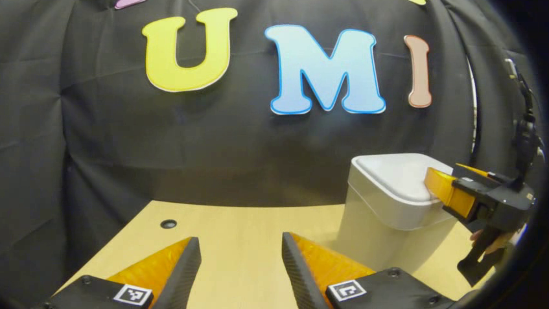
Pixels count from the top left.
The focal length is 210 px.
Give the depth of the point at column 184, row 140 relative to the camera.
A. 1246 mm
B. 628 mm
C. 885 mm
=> B
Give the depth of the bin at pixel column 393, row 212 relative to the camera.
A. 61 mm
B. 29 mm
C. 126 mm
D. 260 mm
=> D
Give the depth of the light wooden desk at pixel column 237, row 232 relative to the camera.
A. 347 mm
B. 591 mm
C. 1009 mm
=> B
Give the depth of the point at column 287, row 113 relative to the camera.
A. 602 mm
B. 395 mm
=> A
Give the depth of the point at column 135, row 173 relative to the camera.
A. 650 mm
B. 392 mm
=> A
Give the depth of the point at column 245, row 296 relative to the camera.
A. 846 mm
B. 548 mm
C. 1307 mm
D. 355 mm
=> D
